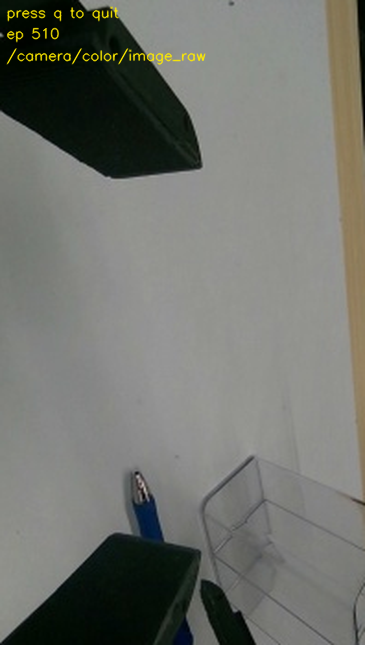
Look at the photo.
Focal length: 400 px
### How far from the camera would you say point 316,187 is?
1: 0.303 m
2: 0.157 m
1

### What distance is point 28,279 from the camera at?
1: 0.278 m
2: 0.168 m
2

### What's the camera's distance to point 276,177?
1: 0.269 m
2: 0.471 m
1

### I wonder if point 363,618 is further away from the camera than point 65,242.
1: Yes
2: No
1

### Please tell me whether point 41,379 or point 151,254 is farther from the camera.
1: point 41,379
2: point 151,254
2

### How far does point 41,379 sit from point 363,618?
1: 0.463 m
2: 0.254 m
2

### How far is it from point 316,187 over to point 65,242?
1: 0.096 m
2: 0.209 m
2

